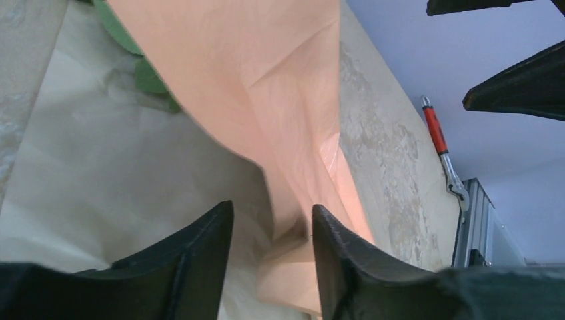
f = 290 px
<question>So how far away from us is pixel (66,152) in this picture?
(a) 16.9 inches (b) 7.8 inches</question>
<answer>(b) 7.8 inches</answer>
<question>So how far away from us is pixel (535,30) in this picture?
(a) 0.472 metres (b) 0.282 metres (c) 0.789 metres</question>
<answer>(a) 0.472 metres</answer>
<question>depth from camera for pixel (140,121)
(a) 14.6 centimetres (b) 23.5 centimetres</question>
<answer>(b) 23.5 centimetres</answer>
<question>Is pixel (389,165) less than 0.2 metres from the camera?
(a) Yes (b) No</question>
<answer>(b) No</answer>
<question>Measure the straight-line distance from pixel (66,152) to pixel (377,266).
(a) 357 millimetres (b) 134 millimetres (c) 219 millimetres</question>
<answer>(c) 219 millimetres</answer>
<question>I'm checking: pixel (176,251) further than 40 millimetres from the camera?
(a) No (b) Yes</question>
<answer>(b) Yes</answer>
